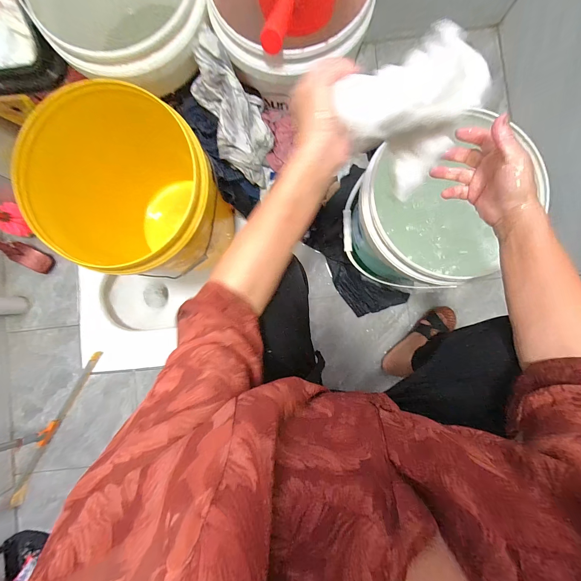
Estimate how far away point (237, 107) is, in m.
0.513
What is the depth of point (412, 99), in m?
0.240
